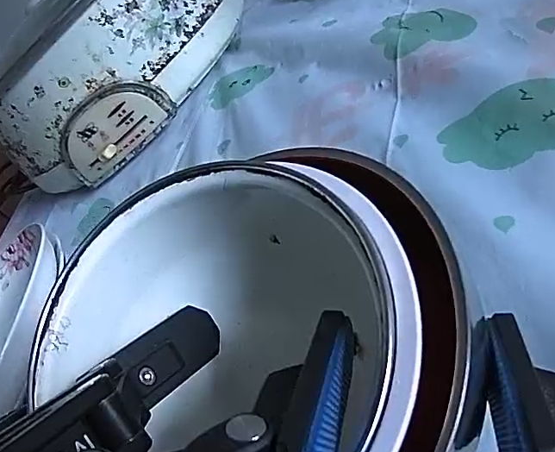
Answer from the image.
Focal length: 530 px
closest to lens, the spot at pixel [99, 342] or the spot at pixel [54, 212] - the spot at pixel [99, 342]
distance from the spot at pixel [174, 8] to the spot at pixel [265, 208] - 29.2 centimetres
the spot at pixel [377, 247] distance to camera - 11.2 centimetres
the spot at pixel [524, 155] distance to camera - 18.3 centimetres
larger camera distance the spot at pixel [279, 273] or the spot at pixel [174, 8] - the spot at pixel [174, 8]
Euclidean distance the spot at pixel [279, 273] to the spot at pixel [524, 155] - 10.3 centimetres
the spot at pixel [99, 342] / the spot at pixel [377, 247] distance - 10.0 centimetres
